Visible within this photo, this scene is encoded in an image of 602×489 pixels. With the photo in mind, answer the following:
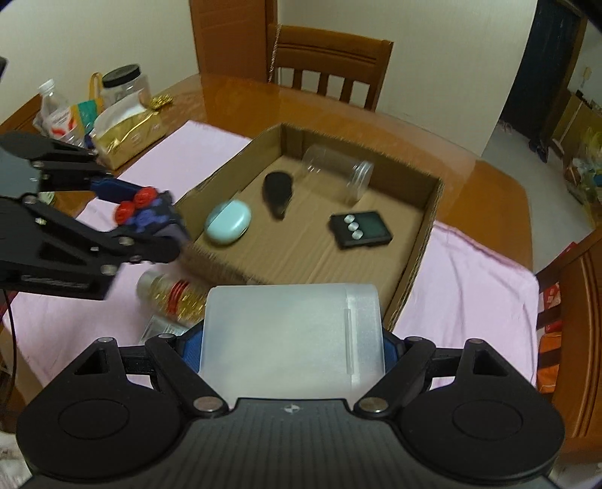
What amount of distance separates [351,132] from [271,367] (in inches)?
19.65

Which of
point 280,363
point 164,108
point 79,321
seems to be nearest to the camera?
point 280,363

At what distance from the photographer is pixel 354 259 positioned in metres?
0.32

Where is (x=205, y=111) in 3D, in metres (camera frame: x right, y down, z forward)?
(-0.193, -0.327, 0.540)

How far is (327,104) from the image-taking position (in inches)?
21.89

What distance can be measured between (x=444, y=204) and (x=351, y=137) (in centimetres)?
21.0

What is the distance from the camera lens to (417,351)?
82mm

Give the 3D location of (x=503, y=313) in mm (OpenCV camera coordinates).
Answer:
(279, 73, 288)

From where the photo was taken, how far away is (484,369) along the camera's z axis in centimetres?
7.1

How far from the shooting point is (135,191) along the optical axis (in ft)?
0.58

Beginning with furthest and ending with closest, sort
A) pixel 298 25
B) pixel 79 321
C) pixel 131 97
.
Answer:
pixel 298 25 → pixel 131 97 → pixel 79 321

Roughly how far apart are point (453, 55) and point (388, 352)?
6.642 feet

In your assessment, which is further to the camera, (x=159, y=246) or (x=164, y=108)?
(x=164, y=108)

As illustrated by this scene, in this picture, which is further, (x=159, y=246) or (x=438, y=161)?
(x=438, y=161)

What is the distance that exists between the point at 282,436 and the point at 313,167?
0.36m

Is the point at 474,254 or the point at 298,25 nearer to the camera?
the point at 474,254

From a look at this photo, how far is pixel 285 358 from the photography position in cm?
10.0

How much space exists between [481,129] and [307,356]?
2.17m

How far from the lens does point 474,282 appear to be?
31.4cm

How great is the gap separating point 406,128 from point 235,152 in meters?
0.36

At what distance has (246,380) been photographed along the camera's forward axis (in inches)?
3.81

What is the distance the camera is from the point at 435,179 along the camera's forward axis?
0.33 meters

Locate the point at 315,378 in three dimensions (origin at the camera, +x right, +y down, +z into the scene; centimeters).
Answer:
(0.8, 4.4, 9.6)
